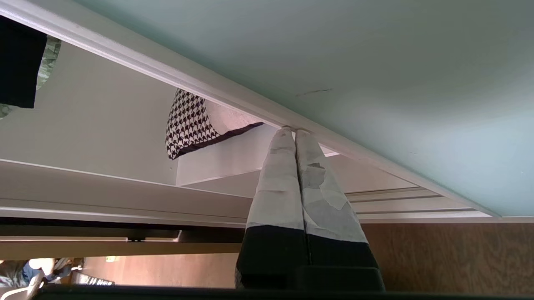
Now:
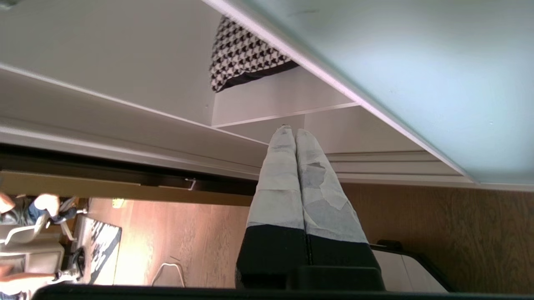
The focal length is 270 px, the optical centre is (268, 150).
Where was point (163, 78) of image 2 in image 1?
[131, 150]
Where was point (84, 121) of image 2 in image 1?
[63, 192]
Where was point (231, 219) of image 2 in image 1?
[213, 266]
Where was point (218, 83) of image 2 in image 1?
[173, 152]
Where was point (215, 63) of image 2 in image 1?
[168, 138]
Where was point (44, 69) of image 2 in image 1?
[31, 156]
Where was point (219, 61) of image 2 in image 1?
[171, 136]
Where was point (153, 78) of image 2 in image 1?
[122, 151]
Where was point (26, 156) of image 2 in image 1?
[15, 224]
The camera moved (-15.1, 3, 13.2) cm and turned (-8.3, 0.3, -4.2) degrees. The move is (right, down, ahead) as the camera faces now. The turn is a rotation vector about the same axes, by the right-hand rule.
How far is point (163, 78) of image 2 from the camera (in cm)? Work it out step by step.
Match in image 1: (131, 150)
Lens distortion: small
Corrected for the turn = (131, 150) rotated by (8.3, -0.3, 4.2) degrees = (129, 100)
Shift in x = 129 - 163 = -34 px
Pixels from centre = 129 - 268 = -139 px
Depth = (focal length × move right - pixels from centre × move ahead) / shift = (270 × (-15.1) - (-139) × 13.2) / (-34) = (-4077 - (-1834.8)) / (-34) = -2242.2 / (-34) = 65.9 cm
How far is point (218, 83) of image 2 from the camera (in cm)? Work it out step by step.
Match in image 1: (173, 152)
Lens distortion: small
Corrected for the turn = (173, 152) rotated by (8.3, -0.3, 4.2) degrees = (172, 106)
Shift in x = 172 - 218 = -46 px
Pixels from centre = 172 - 268 = -96 px
Depth = (focal length × move right - pixels from centre × move ahead) / shift = (270 × (-15.1) - (-96) × 13.2) / (-46) = (-4077 - (-1267.2)) / (-46) = -2809.8 / (-46) = 61.1 cm
